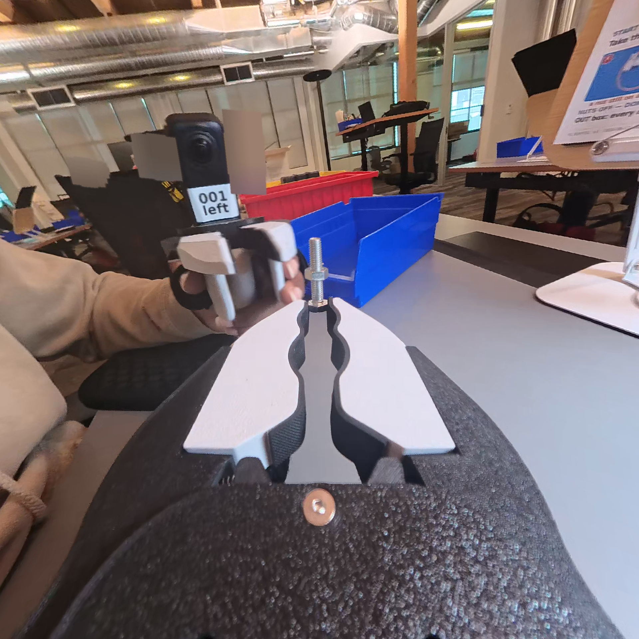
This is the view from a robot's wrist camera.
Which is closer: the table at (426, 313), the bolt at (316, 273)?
The bolt
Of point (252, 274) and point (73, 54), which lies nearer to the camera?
Point (252, 274)
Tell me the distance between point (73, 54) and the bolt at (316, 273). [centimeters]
613.9 centimetres
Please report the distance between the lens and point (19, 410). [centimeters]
22.0 centimetres
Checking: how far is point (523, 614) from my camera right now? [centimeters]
3.8 centimetres
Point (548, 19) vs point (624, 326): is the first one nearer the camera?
No
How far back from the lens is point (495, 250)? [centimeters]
48.5 centimetres
